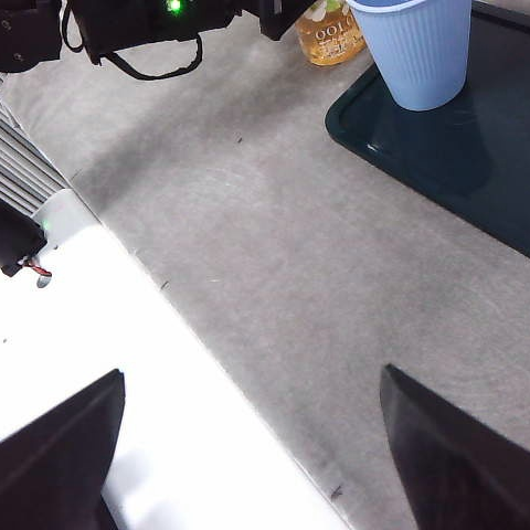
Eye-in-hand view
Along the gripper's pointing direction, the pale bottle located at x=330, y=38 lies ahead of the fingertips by 14.7 inches.
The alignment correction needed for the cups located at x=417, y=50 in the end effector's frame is 4.4 inches right and 3.3 inches up.
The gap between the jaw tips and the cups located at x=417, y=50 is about 11.5 inches.
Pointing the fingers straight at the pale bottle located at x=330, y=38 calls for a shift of 2.7 inches right and 3.8 inches up.
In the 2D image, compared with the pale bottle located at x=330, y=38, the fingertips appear lower.
